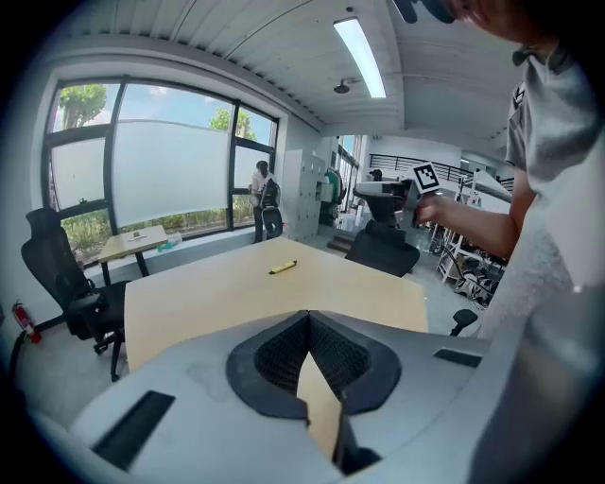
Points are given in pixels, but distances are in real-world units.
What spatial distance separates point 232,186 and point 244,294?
2.187m

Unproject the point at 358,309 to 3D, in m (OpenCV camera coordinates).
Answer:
(0.175, 0.218, 0.447)

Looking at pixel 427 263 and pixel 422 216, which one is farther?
pixel 427 263

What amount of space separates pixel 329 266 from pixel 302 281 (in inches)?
7.64

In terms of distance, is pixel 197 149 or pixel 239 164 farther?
pixel 239 164

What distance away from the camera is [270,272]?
0.602 meters

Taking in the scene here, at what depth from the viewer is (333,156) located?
11.995 feet

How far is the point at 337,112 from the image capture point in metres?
2.394

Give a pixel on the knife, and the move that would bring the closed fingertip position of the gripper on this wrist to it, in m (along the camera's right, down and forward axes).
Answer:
(282, 267), offset (-0.118, 0.050, 0.525)

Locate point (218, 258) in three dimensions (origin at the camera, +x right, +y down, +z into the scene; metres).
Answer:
(-0.441, 0.068, 0.656)

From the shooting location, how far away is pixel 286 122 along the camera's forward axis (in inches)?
86.05

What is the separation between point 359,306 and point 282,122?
126.02 inches

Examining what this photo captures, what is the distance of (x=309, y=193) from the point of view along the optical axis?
259.9 cm

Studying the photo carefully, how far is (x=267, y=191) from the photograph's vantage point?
188.7cm

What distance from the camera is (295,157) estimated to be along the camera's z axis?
2.276 m

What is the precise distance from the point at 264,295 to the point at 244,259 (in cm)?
29.6

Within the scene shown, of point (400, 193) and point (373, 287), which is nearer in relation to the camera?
point (400, 193)

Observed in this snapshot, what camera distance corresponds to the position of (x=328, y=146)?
11.041 feet
